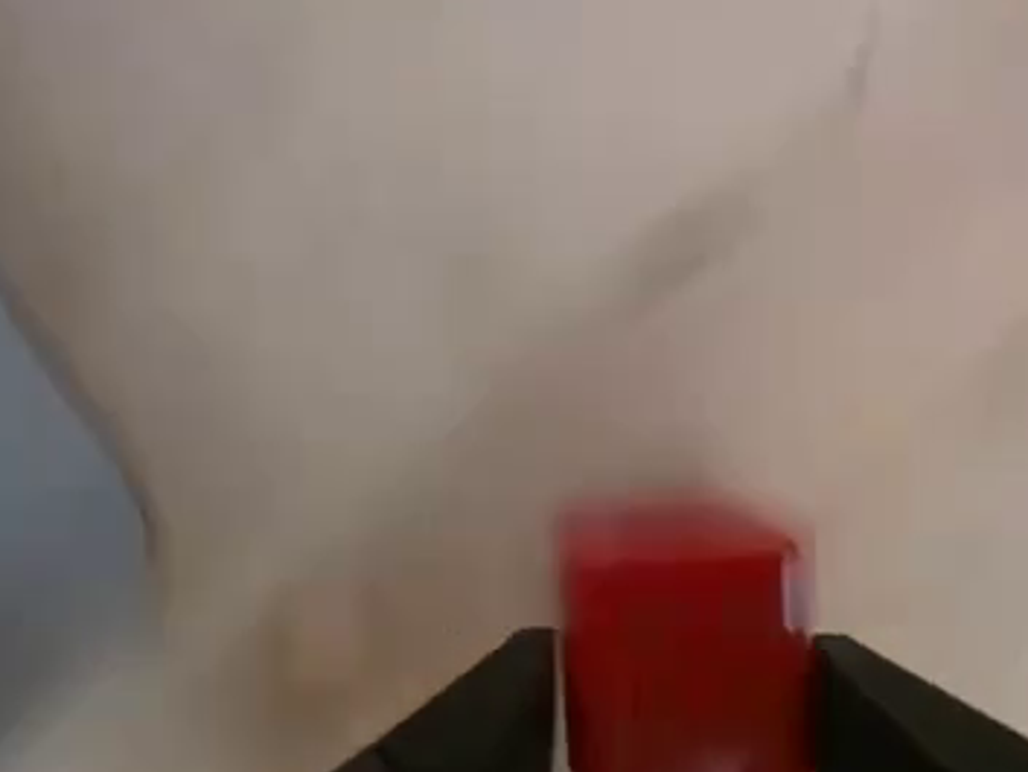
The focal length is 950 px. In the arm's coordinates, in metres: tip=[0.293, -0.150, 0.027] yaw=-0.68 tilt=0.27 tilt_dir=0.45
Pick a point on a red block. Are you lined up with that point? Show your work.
Red block: pixel (682, 715)
Where the gripper would land: (678, 671)
Gap right in the picture ≈ -0.002 m
Gap up in the picture ≈ -0.002 m
Picture right, in the arm's axes = (cos(yaw), sin(yaw)) = (cos(-0.68), sin(-0.68)) = (0.778, -0.629)
Picture up, in the arm's axes = (-sin(yaw), cos(yaw)) = (0.629, 0.778)
Move = gap right * picture right + gap up * picture up = -0.002 * (0.778, -0.629) + (-0.002) * (0.629, 0.778) = (-0.003, 0.000) m
Goal = tip + move = (0.293, -0.150) + (-0.003, 0.000) = (0.290, -0.150) m
Length of the move = sqrt((-0.003)^2 + 0.000^2) = 0.003 m
Lined up (within 0.02 m)? 0.003 < 0.02, so yes
